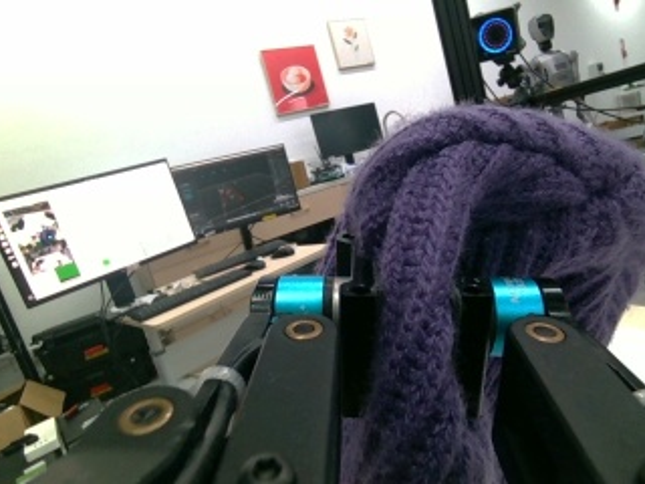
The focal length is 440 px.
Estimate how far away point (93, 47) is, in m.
2.650
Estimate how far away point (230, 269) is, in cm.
188.1
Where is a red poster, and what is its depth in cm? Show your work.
Pixel: (293, 75)
Endpoints: (287, 49), (303, 109)
Apparent span = √((303 - 287)² + (109 - 49)²) = 62 px
Physical span ≈ 46.7 cm
Depth = focal length · physical span / apparent span = 440 · 46.7 / 62 = 331.4 cm
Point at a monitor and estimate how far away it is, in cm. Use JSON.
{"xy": [77, 228], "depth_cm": 150.1}
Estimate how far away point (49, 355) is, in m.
2.373
